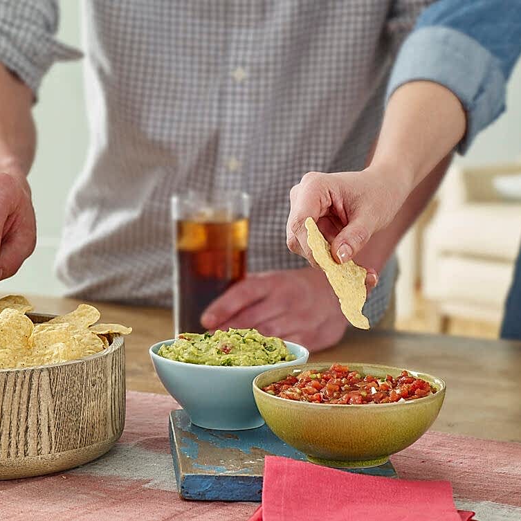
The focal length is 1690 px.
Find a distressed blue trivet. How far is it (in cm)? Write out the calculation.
Position in the image: (230, 461)
Opposite edges: (170, 452), (394, 472)
Span in the image = √((394 - 170)² + (472 - 452)²) = 225 px
Real span ≈ 17.2 cm
Depth = focal length · real span / span in the image = 1690 · 17.2 / 225 = 129.2 cm
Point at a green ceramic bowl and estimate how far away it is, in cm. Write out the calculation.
Position in the image: (347, 420)
Opposite edges: (260, 413), (432, 422)
Span in the image = √((432 - 260)² + (422 - 413)²) = 172 px
Real span ≈ 12.8 cm
Depth = focal length · real span / span in the image = 1690 · 12.8 / 172 = 125.8 cm
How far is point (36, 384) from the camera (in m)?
1.282
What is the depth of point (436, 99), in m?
1.760
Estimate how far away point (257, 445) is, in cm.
133.5
